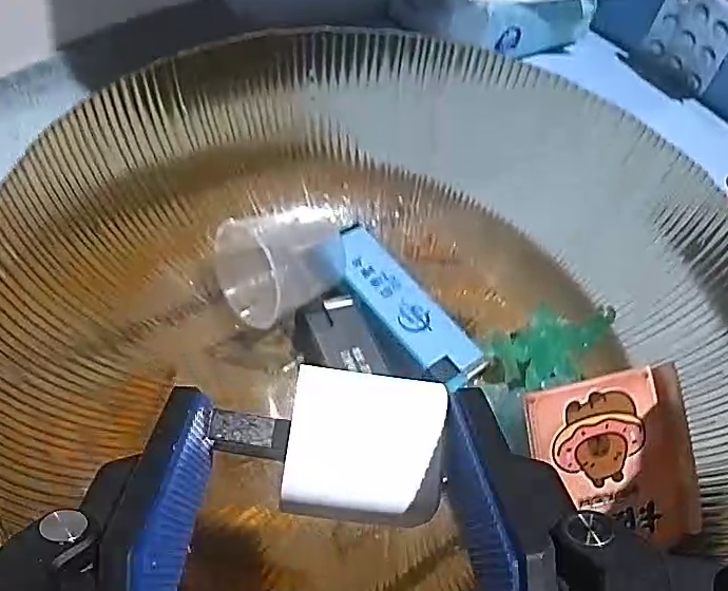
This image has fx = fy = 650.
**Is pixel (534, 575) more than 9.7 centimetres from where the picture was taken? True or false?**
false

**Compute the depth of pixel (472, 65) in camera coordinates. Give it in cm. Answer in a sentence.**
In camera coordinates, pixel (472, 65) has a depth of 27.2 centimetres.

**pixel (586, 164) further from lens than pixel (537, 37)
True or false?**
false

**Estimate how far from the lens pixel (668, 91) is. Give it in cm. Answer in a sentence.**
By my estimate, pixel (668, 91) is 44.1 centimetres from the camera.

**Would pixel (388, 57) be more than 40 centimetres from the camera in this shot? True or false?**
false

